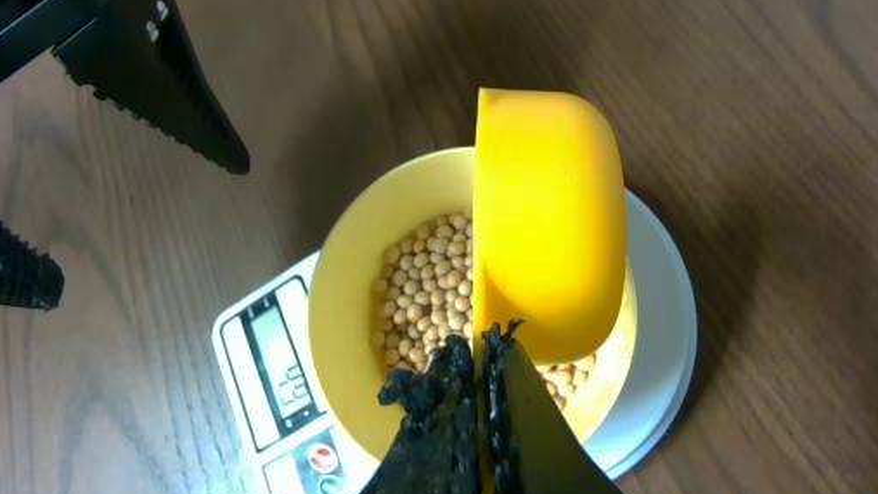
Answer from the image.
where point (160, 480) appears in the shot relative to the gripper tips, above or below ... below
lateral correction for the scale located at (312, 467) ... left
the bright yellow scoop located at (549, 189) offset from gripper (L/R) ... right 18mm
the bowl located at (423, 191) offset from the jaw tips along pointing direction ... 135mm
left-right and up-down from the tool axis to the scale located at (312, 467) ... left 68mm / down 148mm
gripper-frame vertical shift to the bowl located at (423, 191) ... down 24mm
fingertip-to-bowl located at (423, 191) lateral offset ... left 17mm
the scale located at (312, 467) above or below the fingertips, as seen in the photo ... below
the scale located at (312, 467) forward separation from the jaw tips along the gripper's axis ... 106mm
